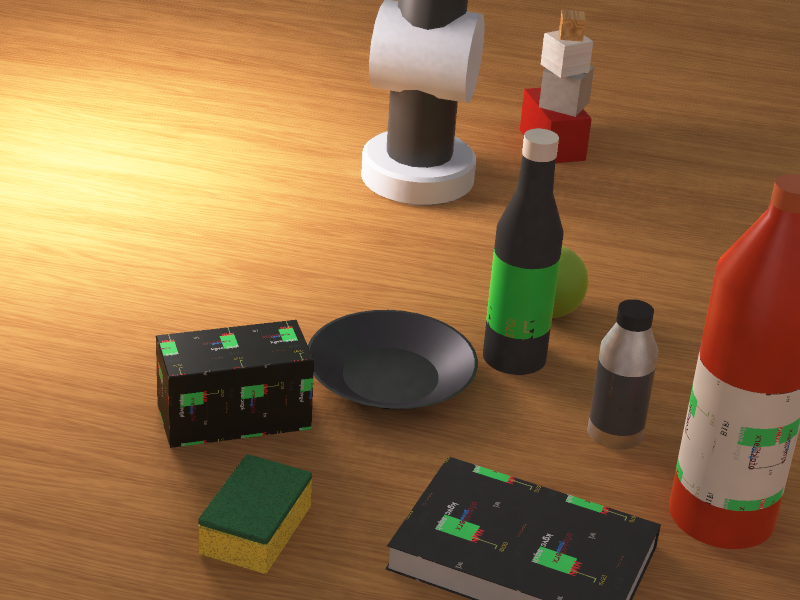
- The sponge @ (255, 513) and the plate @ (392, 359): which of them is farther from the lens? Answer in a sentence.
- Of the sponge @ (255, 513) and the plate @ (392, 359), the camera is farther from the plate.
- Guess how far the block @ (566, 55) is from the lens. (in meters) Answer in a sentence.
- From the viewpoint of this photo, the block @ (566, 55) is 1.77 m away.
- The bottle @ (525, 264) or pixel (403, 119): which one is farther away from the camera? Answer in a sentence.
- Between pixel (403, 119) and the bottle @ (525, 264), the one that lies farther from the camera is pixel (403, 119).
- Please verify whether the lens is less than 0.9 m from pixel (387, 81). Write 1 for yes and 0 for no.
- 0
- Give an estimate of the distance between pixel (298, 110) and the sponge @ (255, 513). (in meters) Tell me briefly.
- The distance from pixel (298, 110) to the sponge @ (255, 513) is 0.78 m.
